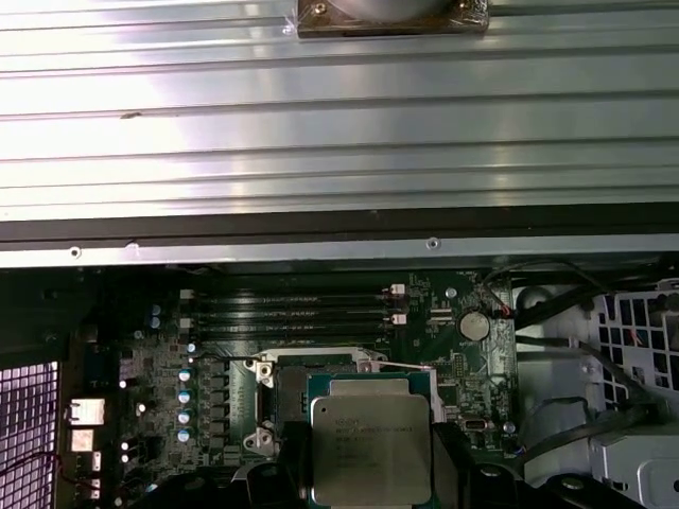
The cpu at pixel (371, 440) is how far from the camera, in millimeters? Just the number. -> 150
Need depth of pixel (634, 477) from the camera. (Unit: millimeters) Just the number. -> 208
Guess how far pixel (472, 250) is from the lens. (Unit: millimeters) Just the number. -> 158
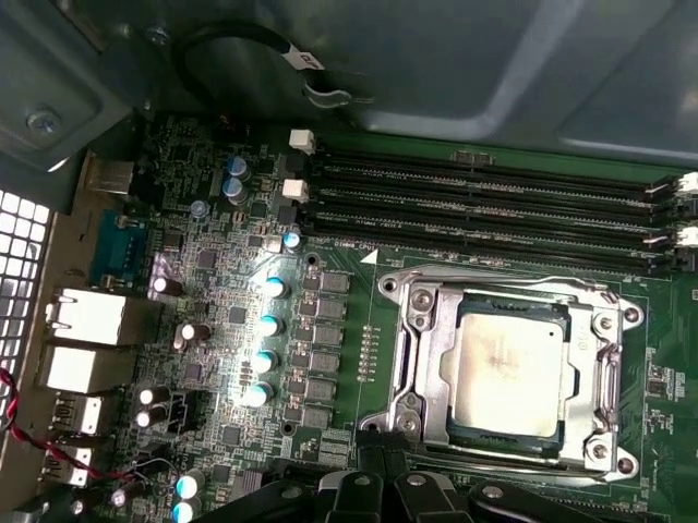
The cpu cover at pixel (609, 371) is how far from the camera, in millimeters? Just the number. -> 159
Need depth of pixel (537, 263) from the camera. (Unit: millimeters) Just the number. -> 170
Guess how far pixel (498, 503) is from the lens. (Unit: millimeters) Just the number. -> 97
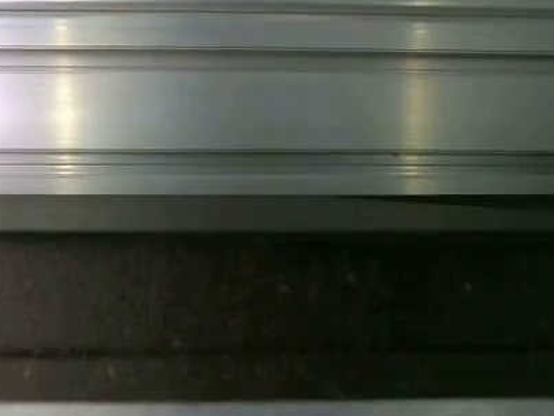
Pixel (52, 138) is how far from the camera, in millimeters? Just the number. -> 225
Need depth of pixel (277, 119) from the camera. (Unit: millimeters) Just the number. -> 238
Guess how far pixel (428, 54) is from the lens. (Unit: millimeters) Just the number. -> 238
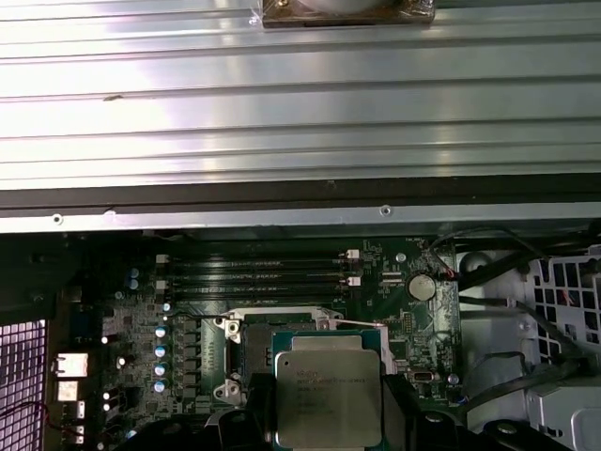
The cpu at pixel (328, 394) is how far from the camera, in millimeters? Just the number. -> 140
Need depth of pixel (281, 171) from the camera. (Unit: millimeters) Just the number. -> 333
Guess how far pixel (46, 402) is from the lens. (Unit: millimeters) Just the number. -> 261
